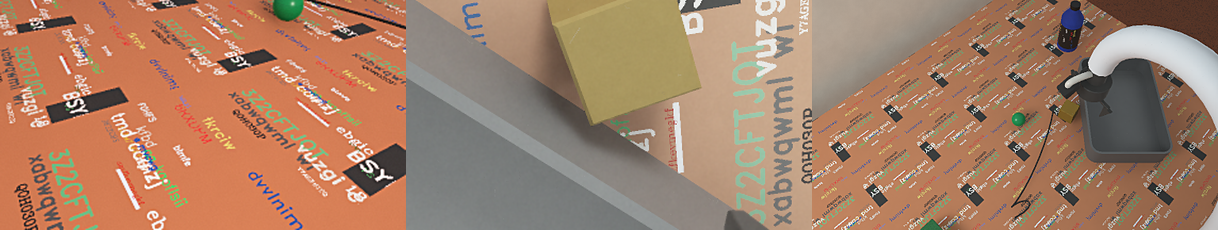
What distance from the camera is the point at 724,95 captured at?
284mm

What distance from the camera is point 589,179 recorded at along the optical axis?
0.731ft

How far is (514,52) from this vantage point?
26.0cm

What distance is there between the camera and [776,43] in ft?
0.907

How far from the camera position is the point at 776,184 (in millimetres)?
309
